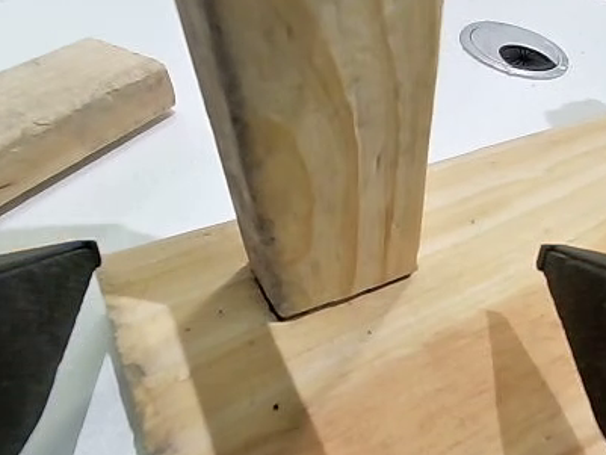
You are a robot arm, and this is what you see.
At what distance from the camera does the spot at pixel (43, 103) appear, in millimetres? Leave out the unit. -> 149
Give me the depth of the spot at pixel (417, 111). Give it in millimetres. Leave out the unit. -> 85
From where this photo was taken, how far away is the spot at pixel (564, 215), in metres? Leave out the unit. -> 0.141
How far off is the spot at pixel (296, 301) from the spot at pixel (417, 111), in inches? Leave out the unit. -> 2.0
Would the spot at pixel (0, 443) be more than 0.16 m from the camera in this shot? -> Nope.
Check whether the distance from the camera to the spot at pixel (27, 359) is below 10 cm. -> Yep.
